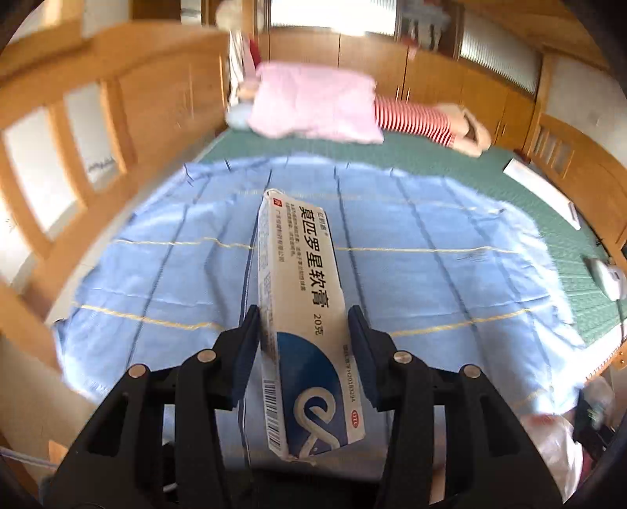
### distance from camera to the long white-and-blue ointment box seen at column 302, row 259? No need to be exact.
approx. 0.13 metres

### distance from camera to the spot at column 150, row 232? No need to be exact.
approx. 0.41 metres

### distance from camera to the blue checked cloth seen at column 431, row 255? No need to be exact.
approx. 0.39 metres

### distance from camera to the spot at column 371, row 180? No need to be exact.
approx. 0.57 metres

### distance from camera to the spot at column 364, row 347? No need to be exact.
approx. 0.09 metres

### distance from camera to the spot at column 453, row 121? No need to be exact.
approx. 0.86 metres

